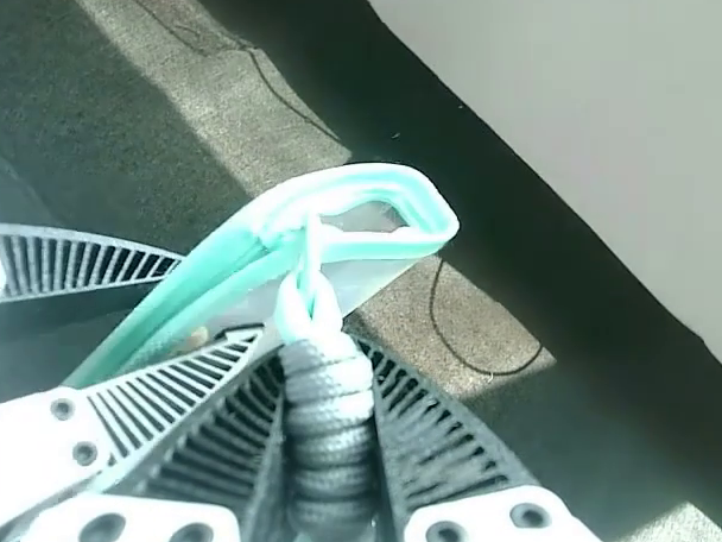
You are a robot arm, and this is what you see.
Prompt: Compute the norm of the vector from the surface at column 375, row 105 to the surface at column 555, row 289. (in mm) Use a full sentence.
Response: The vector from the surface at column 375, row 105 to the surface at column 555, row 289 has a length of 221 millimeters.

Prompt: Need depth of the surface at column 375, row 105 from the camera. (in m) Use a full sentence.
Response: The camera is separated from the surface at column 375, row 105 by 0.474 meters.

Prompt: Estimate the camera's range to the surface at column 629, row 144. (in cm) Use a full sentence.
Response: The surface at column 629, row 144 lies at roughly 35.9 centimeters from the camera.

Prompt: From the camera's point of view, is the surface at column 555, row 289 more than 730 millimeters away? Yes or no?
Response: no

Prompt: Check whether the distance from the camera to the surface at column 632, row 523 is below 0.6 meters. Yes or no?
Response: yes

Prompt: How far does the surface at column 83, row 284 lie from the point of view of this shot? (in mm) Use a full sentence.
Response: Relative to the camera, the surface at column 83, row 284 sits at a depth of 172 millimeters.

